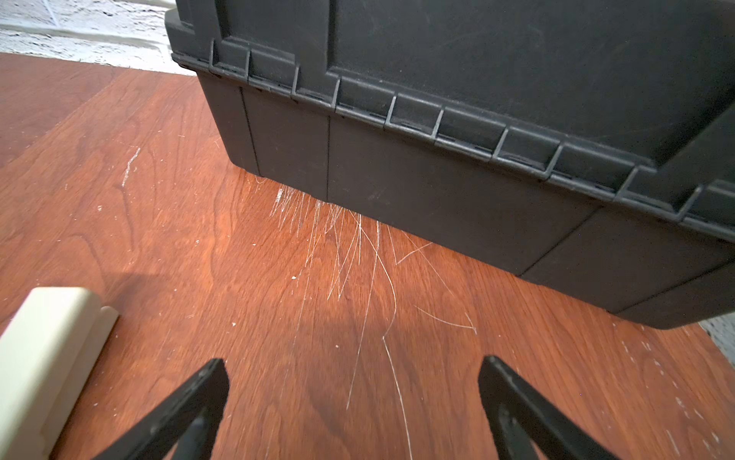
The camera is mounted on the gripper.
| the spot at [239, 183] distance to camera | 0.238 m. |
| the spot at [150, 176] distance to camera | 0.235 m. |
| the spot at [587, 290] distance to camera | 0.187 m. |
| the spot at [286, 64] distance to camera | 0.150 m. |
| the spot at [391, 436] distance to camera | 0.142 m. |
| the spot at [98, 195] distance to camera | 0.216 m. |
